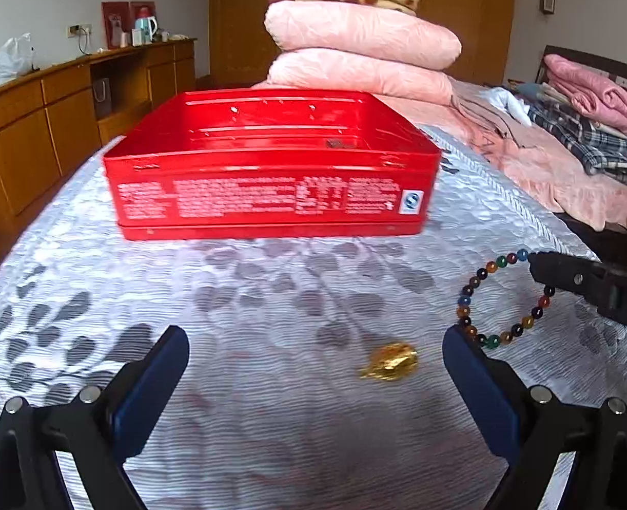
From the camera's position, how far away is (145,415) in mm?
71

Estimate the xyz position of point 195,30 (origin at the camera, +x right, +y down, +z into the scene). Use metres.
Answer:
(-1.427, -2.655, 2.875)

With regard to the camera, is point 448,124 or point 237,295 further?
point 448,124

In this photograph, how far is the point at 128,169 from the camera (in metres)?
0.178

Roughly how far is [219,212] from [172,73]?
2.611m

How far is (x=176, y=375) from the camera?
3.75 inches

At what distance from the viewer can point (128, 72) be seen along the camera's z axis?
1721 mm

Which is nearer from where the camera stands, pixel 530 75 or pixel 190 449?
pixel 190 449

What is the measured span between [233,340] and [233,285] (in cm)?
4.1

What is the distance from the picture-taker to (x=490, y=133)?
2.541ft

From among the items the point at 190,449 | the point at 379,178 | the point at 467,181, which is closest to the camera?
the point at 190,449

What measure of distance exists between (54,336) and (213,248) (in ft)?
0.416

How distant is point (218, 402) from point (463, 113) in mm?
1032

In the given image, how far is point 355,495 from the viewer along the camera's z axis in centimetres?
9.7

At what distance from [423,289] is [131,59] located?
8.058 ft

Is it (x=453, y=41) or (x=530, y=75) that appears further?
(x=530, y=75)

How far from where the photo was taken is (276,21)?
81.2 cm

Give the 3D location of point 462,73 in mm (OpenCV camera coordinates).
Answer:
(1626, -1967, 2763)

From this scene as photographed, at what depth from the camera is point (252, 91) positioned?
35.5 cm

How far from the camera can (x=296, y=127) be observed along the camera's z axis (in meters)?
0.388

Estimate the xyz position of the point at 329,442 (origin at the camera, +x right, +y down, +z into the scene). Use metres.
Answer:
(0.006, 0.079, 0.116)

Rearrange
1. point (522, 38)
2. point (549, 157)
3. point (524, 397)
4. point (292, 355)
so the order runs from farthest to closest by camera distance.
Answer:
point (522, 38), point (549, 157), point (292, 355), point (524, 397)

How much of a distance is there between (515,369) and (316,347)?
0.112 metres
